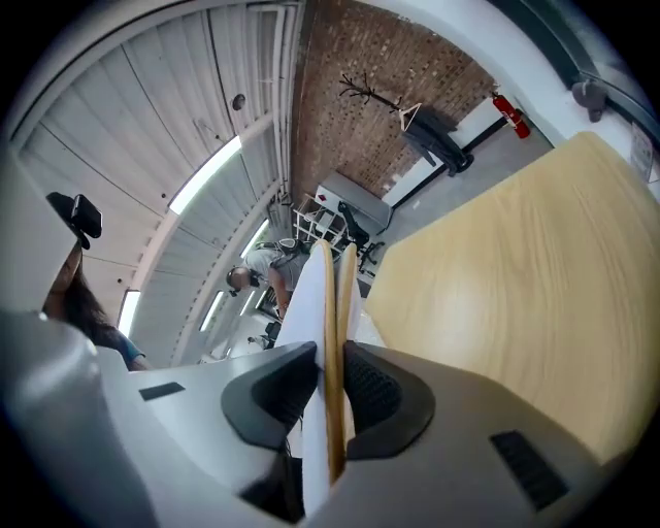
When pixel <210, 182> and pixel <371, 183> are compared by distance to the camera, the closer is pixel <210, 182>.
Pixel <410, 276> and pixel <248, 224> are 4.0 m apart.
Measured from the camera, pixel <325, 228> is 4.0 m away.
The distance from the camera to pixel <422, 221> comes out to 1.8 m.
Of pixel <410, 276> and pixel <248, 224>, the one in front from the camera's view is pixel <410, 276>.
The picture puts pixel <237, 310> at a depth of 4.3 m.
